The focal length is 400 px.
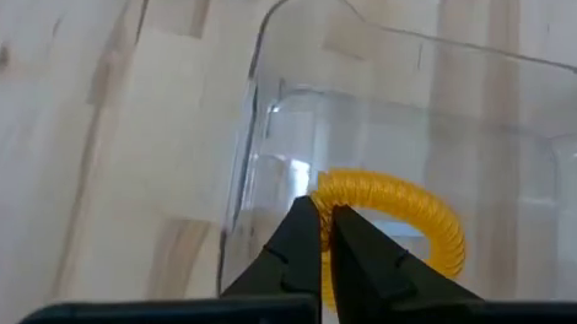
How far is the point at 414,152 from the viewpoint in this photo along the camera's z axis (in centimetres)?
30.4

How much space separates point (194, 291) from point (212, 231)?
1.58 inches

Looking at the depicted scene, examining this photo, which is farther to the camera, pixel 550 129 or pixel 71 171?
pixel 550 129

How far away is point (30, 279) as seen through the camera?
9.83 inches

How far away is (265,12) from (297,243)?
265 mm

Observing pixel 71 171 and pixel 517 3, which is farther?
pixel 517 3

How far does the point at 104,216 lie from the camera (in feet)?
0.862

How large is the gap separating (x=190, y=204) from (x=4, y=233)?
11.6 cm

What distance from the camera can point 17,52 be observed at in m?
0.272

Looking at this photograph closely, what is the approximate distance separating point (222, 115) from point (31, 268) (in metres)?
0.156

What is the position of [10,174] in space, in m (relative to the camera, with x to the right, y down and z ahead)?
(-0.181, 0.008, 0.258)

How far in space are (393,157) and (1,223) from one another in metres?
0.269

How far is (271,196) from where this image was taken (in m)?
0.282

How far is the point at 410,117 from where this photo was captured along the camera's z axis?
12.18 inches

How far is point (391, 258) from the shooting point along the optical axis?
0.073 meters

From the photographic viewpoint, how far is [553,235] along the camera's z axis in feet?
1.018

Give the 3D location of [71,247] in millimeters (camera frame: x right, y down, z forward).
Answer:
(-139, 55, 257)

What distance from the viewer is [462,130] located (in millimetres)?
314

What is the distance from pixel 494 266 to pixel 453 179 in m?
0.071

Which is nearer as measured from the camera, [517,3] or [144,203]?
[144,203]

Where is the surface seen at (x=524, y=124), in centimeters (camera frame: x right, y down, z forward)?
(19.5, -3.1, 32.4)
